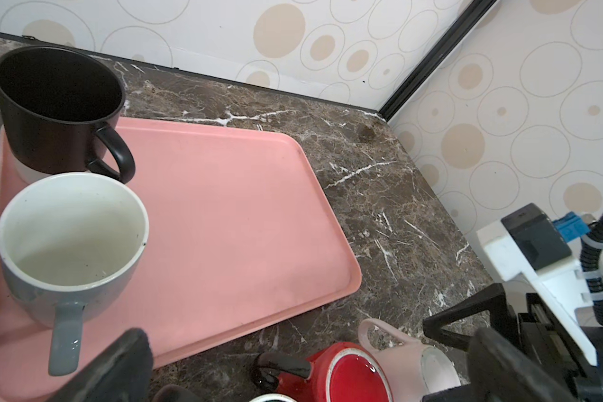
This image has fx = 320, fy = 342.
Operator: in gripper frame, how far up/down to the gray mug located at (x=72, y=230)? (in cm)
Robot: Down 7 cm.
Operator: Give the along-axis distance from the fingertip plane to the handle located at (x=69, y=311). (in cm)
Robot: About 7 cm.
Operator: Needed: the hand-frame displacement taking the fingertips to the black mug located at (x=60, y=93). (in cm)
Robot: Left 23 cm, up 1 cm, forward 24 cm.
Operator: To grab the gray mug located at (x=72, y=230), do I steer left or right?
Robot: Left.
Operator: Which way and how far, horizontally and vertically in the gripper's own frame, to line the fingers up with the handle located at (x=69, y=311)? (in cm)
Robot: Left 14 cm, down 7 cm.
